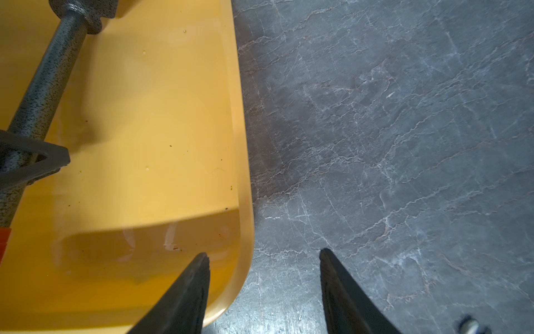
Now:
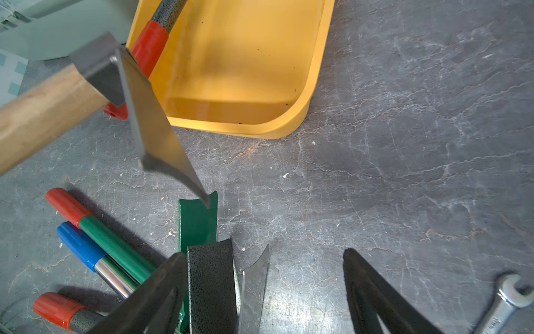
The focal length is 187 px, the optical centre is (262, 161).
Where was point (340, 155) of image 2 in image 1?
[281, 232]
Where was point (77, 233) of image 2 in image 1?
out of view
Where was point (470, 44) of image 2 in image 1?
[373, 84]
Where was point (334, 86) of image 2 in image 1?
[256, 151]
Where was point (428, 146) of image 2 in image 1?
[364, 200]
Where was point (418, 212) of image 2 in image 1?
[373, 278]
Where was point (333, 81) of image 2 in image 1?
[254, 145]
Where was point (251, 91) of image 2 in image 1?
[162, 175]
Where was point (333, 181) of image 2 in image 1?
[282, 266]
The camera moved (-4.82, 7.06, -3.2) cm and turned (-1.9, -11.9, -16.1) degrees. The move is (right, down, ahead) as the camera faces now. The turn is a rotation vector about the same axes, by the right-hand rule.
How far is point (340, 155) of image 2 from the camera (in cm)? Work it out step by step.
Same point in image 1: (281, 232)
Lens distortion: small, but non-square pixels can throw off triangulation
Depth by eye ≈ 20.5 cm
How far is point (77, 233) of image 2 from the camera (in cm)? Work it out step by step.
Same point in image 1: out of view, so can't triangulate
Depth by eye ≈ 28.4 cm
